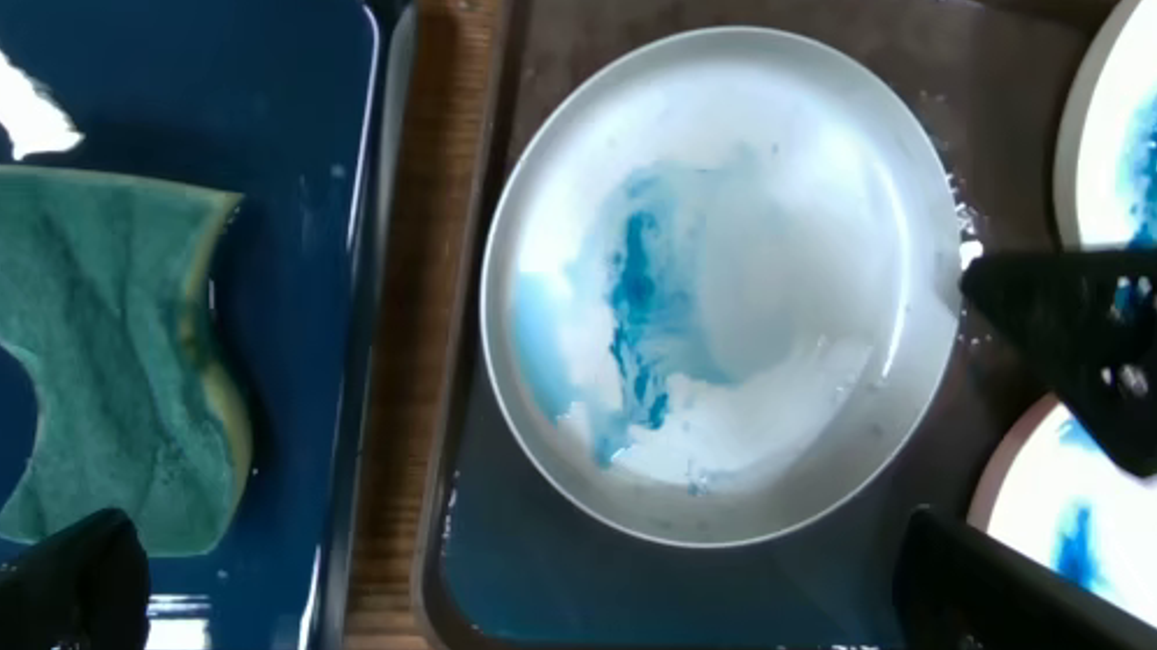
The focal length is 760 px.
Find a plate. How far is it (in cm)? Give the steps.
Position in the image: (719, 300)
Edges: (720, 29), (720, 546)
Size in pixels = 546 − 29 = 517 px
Real size ≈ 18.7 cm
Depth = focal length × real size / size in pixels = 760 × 18.7 / 517 = 27.5 cm
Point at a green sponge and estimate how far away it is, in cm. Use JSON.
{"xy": [84, 244], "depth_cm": 21.0}
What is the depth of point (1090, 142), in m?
0.289
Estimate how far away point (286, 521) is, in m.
0.261
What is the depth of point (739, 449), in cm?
29.2
